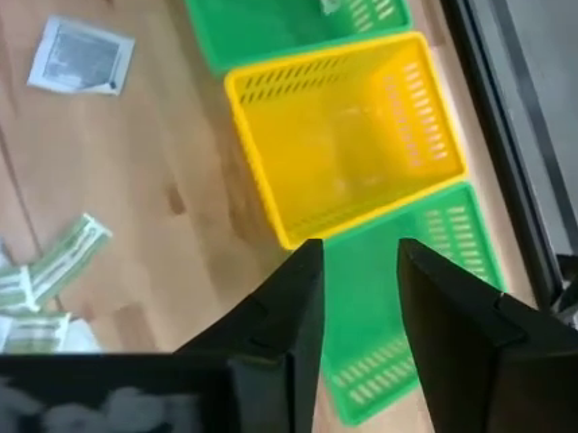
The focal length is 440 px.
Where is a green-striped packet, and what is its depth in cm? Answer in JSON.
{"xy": [57, 269], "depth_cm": 25.5}
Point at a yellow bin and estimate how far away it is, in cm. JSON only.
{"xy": [345, 127], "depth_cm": 34.6}
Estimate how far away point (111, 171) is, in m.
0.276
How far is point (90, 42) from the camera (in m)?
0.278
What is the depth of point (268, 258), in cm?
31.3
